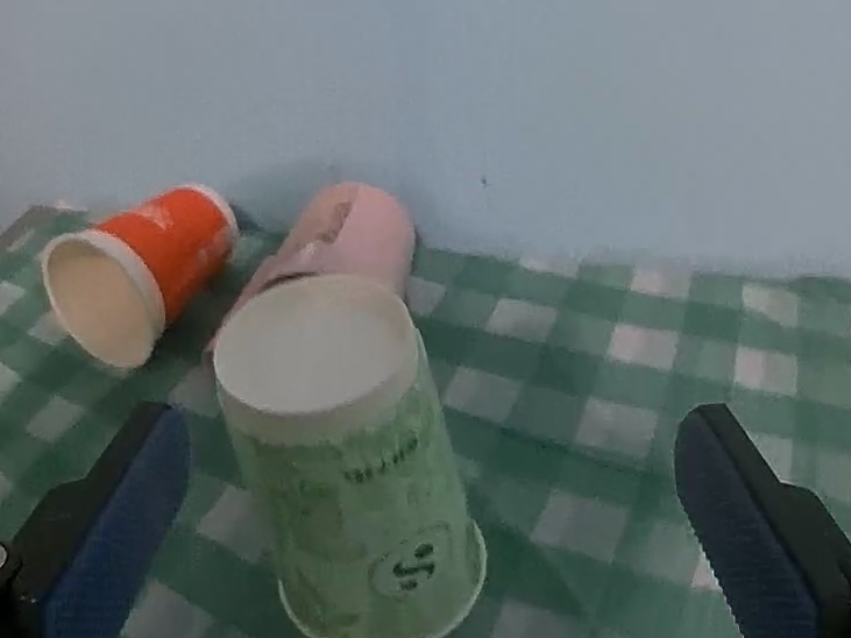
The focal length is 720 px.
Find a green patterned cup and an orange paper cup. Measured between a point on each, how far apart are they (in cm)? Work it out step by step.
Green patterned cup: pixel (324, 377), depth: about 18.6 cm
Orange paper cup: pixel (116, 283), depth: about 38.1 cm
Difference across the image: about 15.2 cm
Depth difference = 38.1 - 18.6 = 19.5 cm
Distance = sqrt(difference across the image^2 + depth difference^2) = sqrt(15.2^2 + 19.5^2) = 24.7 cm
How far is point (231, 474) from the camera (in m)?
0.319
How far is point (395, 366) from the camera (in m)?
0.187
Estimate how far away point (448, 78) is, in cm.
40.2
